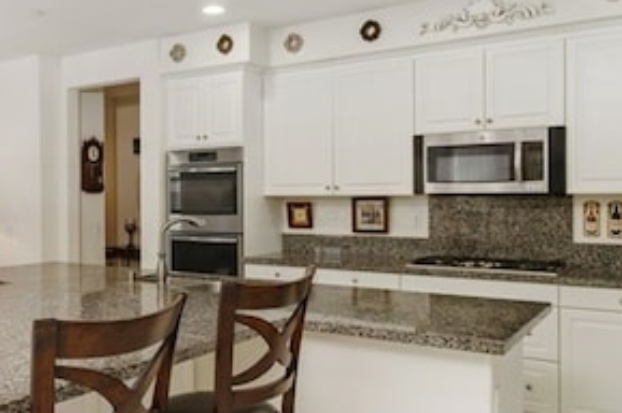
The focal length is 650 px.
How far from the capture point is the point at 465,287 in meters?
3.97

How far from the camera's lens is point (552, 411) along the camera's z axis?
3.90m

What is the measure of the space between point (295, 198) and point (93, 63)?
2061 mm

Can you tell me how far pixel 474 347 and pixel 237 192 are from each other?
293 cm

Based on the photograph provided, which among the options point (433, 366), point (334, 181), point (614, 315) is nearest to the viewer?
point (433, 366)

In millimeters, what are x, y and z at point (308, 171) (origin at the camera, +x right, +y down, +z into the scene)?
(-41, -260, 4698)

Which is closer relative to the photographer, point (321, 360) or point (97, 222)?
point (321, 360)

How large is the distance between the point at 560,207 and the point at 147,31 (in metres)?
3.02

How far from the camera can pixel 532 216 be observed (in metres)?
4.40

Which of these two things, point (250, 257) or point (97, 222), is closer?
point (250, 257)

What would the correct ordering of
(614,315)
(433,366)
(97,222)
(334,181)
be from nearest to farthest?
(433,366), (614,315), (334,181), (97,222)

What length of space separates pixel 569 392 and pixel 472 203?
4.16 feet

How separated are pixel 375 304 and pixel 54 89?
159 inches

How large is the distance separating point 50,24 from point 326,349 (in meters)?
3.26

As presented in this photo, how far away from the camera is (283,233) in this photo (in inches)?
202

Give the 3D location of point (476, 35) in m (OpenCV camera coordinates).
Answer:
(0.96, -1.04, 4.12)

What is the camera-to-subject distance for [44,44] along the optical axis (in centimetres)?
486

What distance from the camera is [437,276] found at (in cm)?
407

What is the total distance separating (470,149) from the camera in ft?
13.8

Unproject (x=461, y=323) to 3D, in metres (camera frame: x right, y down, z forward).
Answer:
(0.45, 0.36, 2.18)

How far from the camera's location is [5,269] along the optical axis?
3.32 meters

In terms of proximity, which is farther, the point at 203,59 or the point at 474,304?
the point at 203,59

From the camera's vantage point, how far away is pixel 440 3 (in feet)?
13.8
